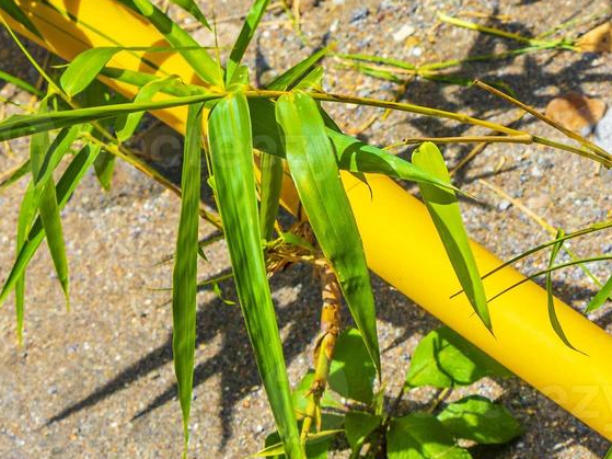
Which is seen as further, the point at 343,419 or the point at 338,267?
the point at 343,419

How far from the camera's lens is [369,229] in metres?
1.33

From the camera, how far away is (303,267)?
1659mm

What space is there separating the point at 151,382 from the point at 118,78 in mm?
461

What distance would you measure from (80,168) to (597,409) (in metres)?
0.52

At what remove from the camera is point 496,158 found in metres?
1.64

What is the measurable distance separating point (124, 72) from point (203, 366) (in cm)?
50

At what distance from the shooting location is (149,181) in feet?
5.84

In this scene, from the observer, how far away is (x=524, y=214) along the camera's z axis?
156 centimetres

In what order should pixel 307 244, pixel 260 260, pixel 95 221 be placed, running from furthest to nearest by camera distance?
pixel 95 221, pixel 307 244, pixel 260 260

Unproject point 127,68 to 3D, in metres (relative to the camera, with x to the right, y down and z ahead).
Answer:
(-0.19, -0.18, 1.46)

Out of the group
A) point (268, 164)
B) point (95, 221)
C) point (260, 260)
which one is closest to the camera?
point (260, 260)

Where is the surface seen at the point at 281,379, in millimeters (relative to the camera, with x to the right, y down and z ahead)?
(-15, 97, 864)

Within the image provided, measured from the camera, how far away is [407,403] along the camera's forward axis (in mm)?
1441

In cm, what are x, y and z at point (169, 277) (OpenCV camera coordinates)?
(-17, 6, 167)

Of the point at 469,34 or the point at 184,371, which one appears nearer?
the point at 184,371

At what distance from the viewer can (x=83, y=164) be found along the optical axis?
1.19 m

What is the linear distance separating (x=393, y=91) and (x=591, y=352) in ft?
1.97

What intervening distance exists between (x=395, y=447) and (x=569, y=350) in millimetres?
222

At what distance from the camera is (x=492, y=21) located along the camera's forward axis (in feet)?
5.78

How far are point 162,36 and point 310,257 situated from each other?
340 millimetres

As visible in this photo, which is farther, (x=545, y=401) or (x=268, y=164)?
(x=545, y=401)

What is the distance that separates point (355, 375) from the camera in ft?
4.52
